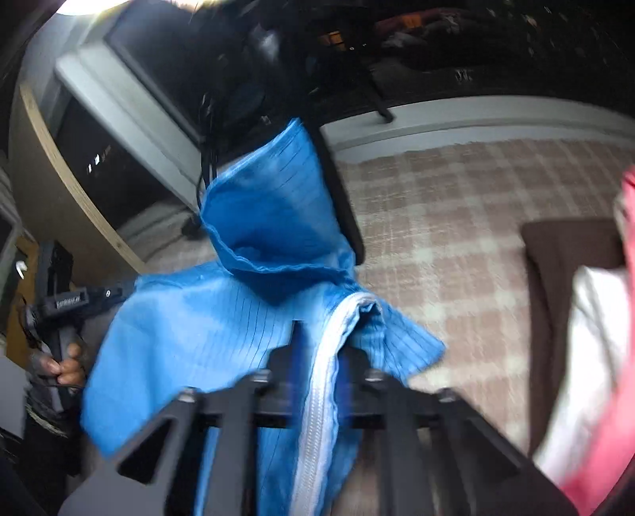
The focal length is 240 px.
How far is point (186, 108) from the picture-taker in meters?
0.227

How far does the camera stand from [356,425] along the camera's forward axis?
0.221ft
